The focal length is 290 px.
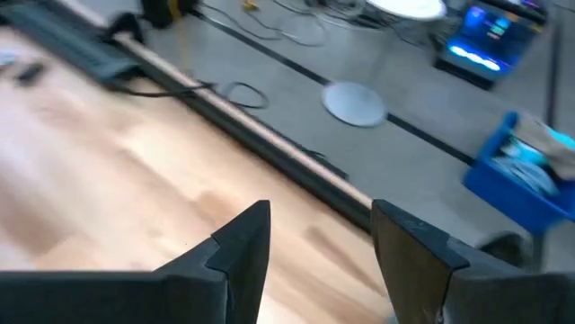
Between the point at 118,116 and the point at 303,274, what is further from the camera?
the point at 118,116

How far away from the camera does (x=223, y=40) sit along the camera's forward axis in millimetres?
2019

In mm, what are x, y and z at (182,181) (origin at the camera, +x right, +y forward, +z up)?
(-121, 325, -19)

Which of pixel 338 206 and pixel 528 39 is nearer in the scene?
pixel 338 206

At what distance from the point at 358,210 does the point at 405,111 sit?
1.748 metres

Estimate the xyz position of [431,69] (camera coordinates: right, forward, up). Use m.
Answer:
(1.105, 2.288, 0.741)

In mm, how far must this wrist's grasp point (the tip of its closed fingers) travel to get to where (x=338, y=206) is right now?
228

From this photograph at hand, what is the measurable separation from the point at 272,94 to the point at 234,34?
2.191ft

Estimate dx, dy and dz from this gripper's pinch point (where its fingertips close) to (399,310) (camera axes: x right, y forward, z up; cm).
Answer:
(2.0, -2.7, -2.3)

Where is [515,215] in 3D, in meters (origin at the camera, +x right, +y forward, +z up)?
(1.109, 1.432, -0.255)

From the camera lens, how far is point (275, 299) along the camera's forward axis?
0.266 m

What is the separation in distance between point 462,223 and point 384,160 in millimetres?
480

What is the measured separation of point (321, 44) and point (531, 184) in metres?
1.596

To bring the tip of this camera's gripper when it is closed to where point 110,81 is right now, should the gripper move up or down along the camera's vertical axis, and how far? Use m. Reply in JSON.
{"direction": "up", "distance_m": 0.125}

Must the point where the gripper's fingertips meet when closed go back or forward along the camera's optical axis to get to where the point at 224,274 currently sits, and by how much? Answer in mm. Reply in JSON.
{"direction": "back", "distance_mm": 51}

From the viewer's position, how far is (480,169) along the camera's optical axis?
57.64 inches

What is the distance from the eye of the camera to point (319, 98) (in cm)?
181.3

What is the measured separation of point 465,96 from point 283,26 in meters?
1.467

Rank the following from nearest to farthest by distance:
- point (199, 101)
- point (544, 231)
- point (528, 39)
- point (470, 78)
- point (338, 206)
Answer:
point (338, 206) < point (199, 101) < point (544, 231) < point (528, 39) < point (470, 78)

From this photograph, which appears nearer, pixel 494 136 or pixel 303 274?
pixel 303 274

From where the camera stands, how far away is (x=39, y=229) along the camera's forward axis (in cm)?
26.9

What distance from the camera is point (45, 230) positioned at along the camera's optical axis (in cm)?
26.9

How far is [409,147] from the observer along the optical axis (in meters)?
1.683

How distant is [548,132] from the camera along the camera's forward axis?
156.9cm

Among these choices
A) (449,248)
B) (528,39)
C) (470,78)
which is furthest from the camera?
(470,78)

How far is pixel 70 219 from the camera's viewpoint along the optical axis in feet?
0.917

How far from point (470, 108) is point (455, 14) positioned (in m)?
1.155
